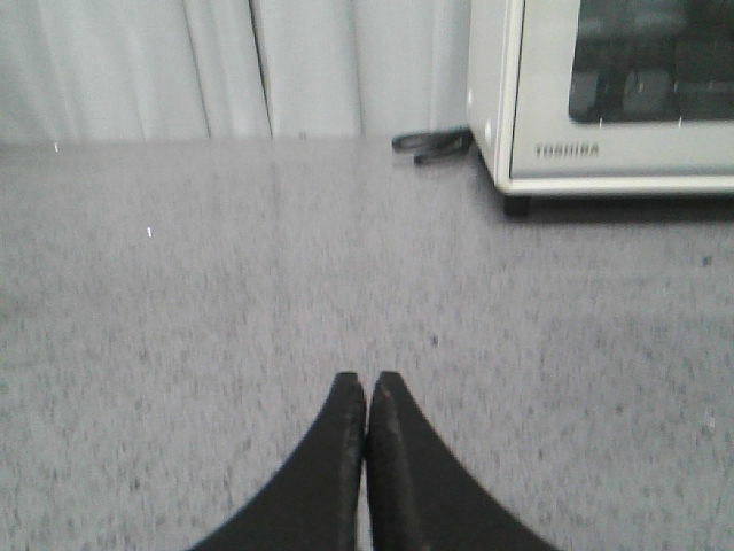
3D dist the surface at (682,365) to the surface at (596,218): 16.6 centimeters
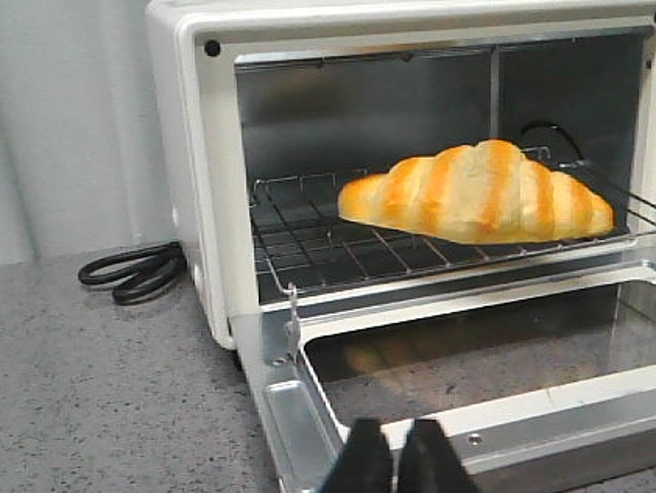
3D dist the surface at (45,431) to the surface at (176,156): 17.1 centimeters
